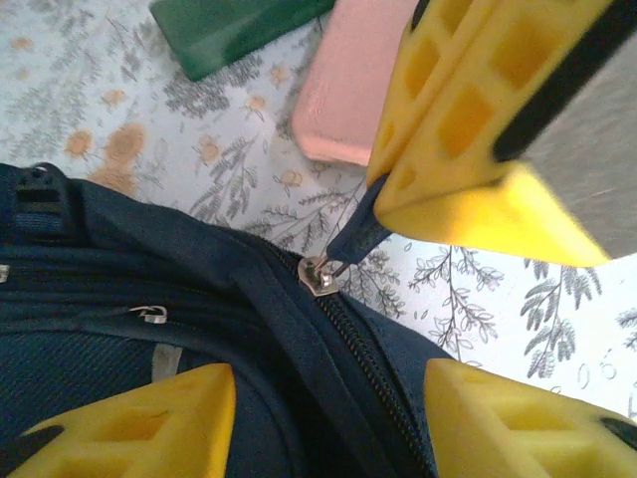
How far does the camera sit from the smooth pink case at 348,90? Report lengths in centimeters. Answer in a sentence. Seen from the camera, the smooth pink case at 348,90 lies at a depth of 21.9 centimeters.
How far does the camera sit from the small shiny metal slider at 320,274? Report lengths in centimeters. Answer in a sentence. Seen from the camera, the small shiny metal slider at 320,274 lies at a depth of 11.0 centimeters.
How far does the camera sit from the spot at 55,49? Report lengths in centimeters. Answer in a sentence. Seen from the camera, the spot at 55,49 lies at a depth of 32.9 centimeters.
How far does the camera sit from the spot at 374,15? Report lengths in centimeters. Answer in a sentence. Seen from the camera, the spot at 374,15 lies at a depth of 22.8 centimeters.
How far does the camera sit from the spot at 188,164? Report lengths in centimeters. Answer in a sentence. Seen from the camera, the spot at 188,164 lies at a depth of 25.9 centimeters.
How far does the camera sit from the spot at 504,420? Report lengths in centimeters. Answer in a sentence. Seen from the camera, the spot at 504,420 lies at a depth of 7.2 centimeters.
